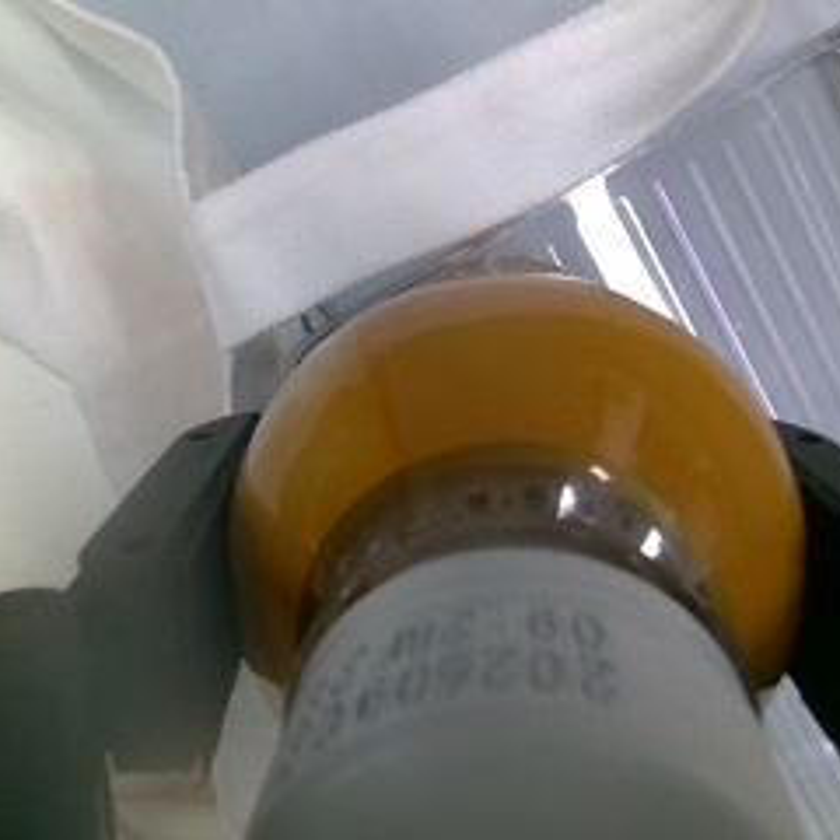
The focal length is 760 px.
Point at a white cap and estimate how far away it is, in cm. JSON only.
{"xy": [523, 705], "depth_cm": 5.1}
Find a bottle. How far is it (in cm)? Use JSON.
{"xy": [516, 516], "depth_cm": 6.9}
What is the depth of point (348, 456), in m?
0.08
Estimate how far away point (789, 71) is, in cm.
19.6
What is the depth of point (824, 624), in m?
0.08
